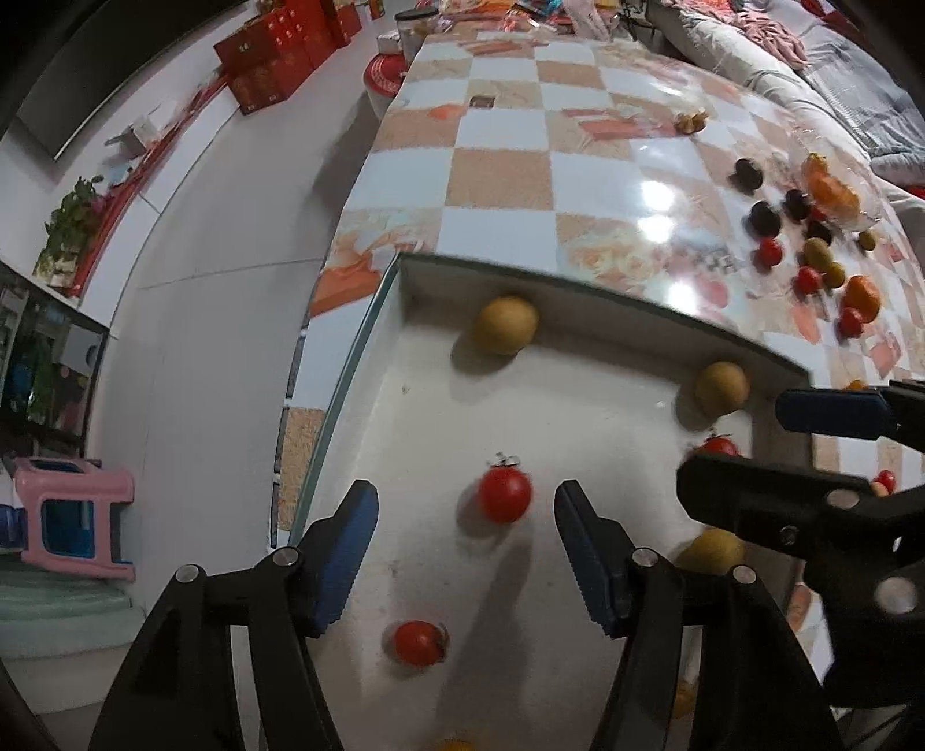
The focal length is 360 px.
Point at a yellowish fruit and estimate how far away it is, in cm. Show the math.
Location: (506, 324)
Edge pixels: (492, 351), (519, 297)
Span in the image = √((519 − 492)² + (351 − 297)²) = 60 px
Physical span ≈ 2.6 cm
Distance = focal length × physical span / span in the image = 360 × 2.6 / 60 = 15.6 cm
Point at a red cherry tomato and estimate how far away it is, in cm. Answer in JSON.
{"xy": [506, 491], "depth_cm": 12.9}
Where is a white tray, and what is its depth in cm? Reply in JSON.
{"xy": [592, 405], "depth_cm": 15.2}
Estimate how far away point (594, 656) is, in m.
0.119
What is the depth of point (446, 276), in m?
0.148
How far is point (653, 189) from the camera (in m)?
0.189
